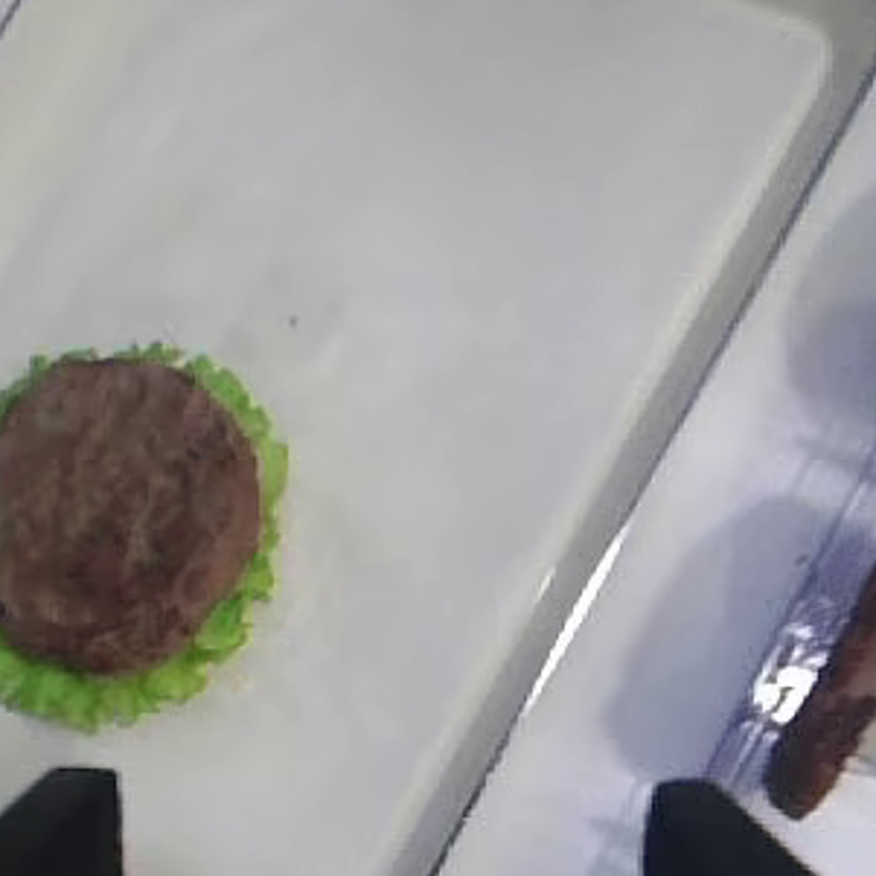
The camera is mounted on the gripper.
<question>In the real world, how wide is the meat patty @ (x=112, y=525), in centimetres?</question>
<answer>8.3</answer>
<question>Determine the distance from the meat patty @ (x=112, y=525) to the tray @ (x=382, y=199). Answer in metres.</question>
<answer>0.135</answer>
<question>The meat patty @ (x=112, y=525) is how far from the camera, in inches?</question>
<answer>15.8</answer>
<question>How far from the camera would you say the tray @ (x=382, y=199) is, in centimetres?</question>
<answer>44.5</answer>
